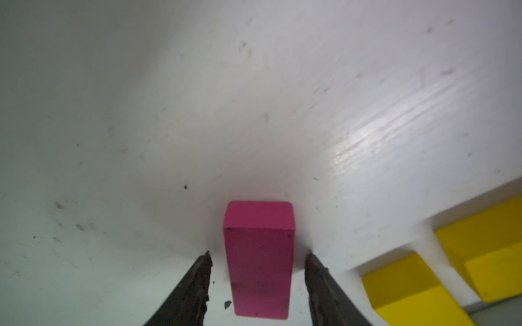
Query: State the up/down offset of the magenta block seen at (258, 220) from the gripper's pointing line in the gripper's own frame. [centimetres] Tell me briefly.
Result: A correction of 3.5 centimetres up.
